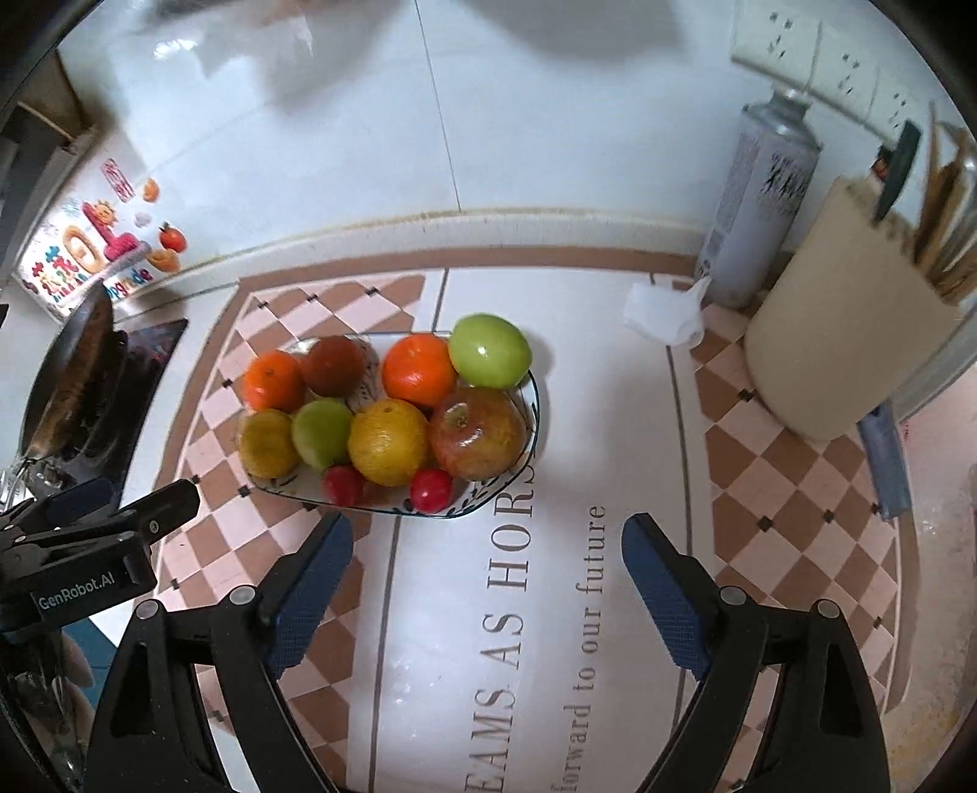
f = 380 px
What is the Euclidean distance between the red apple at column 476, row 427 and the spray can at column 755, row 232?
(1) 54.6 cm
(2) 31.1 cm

(2) 31.1 cm

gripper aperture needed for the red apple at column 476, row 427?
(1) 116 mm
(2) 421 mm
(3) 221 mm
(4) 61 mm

(4) 61 mm

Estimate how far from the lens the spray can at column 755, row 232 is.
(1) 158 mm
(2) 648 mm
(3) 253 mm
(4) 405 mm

(3) 253 mm

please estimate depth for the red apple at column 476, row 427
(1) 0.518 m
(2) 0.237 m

(2) 0.237 m

